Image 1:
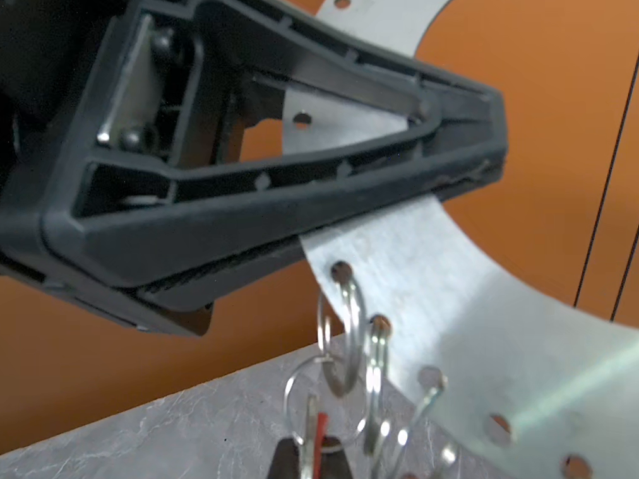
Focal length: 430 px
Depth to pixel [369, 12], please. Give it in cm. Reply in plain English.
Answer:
Relative to the camera, pixel [369, 12] sits at a depth of 10.3 centimetres.
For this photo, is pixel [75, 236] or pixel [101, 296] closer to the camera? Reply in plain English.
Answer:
In the comparison between pixel [75, 236] and pixel [101, 296], the closer to the camera is pixel [75, 236].
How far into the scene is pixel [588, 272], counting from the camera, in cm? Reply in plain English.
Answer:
In camera coordinates, pixel [588, 272] has a depth of 46.8 centimetres.
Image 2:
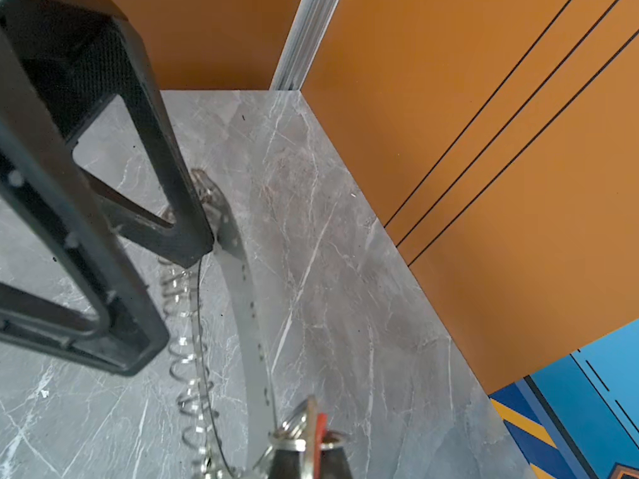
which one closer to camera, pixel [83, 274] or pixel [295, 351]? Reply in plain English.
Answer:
Comparing pixel [83, 274] and pixel [295, 351], the smaller distance from the camera belongs to pixel [83, 274].
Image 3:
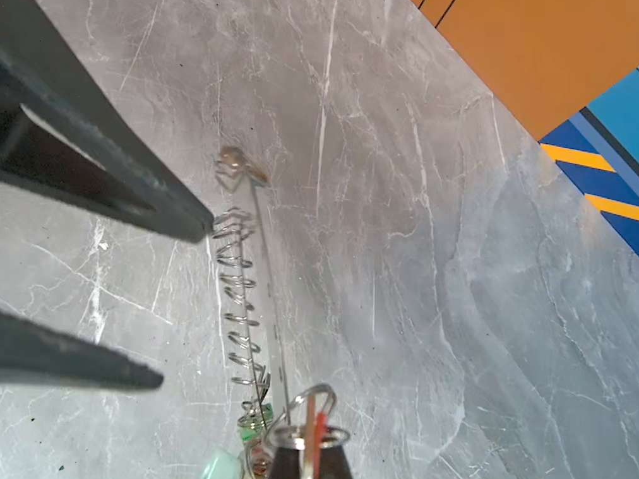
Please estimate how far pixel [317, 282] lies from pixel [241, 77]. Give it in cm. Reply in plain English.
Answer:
Straight-line distance, pixel [317, 282] to pixel [241, 77]: 23.3 centimetres.
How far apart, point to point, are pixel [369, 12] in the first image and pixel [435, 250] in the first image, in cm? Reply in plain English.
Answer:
The distance from pixel [369, 12] in the first image to pixel [435, 250] in the first image is 6.0 centimetres.
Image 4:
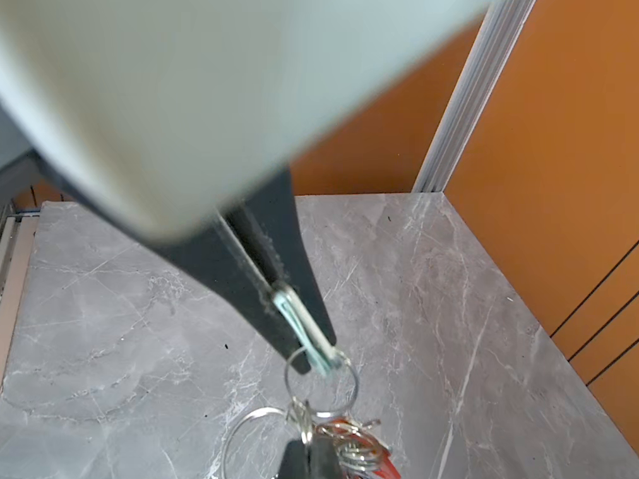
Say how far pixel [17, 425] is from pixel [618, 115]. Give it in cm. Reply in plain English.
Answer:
The Euclidean distance from pixel [17, 425] to pixel [618, 115] measures 74.5 centimetres.
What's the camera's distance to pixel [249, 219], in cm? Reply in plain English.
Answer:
Relative to the camera, pixel [249, 219] sits at a depth of 9.6 centimetres.
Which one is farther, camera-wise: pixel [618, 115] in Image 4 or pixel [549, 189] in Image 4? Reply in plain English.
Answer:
Comparing pixel [618, 115] in Image 4 with pixel [549, 189] in Image 4, the object at greater depth is pixel [549, 189] in Image 4.
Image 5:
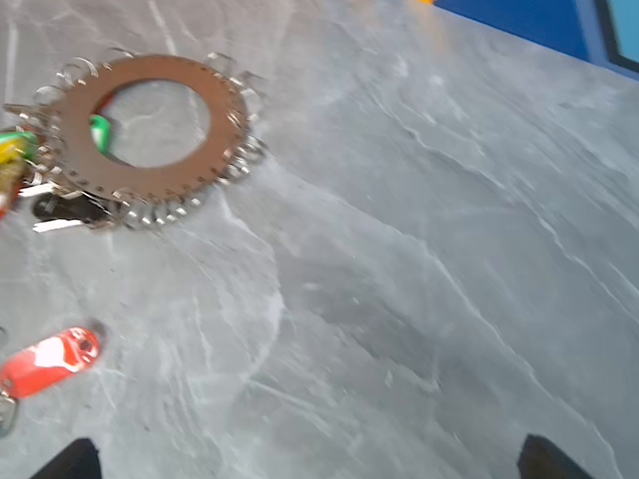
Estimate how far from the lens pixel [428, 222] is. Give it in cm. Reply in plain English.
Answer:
The estimated depth of pixel [428, 222] from the camera is 29.9 centimetres.
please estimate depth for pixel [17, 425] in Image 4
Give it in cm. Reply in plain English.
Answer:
Looking through the camera, pixel [17, 425] in Image 4 is about 41.0 centimetres away.
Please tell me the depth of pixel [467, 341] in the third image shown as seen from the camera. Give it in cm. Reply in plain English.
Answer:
From the lens, pixel [467, 341] in the third image shown is about 45.6 centimetres away.
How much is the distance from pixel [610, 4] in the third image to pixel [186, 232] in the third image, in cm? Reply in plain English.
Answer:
The vector from pixel [610, 4] in the third image to pixel [186, 232] in the third image has a length of 51.2 centimetres.
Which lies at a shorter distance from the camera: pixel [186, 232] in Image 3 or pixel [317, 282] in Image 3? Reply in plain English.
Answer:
Of pixel [186, 232] in Image 3 and pixel [317, 282] in Image 3, the lower depth value goes to pixel [186, 232] in Image 3.
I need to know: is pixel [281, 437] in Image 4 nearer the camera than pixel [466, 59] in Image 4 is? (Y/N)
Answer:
Y
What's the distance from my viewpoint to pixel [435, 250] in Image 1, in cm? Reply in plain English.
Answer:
In camera coordinates, pixel [435, 250] in Image 1 has a depth of 8.0 centimetres.
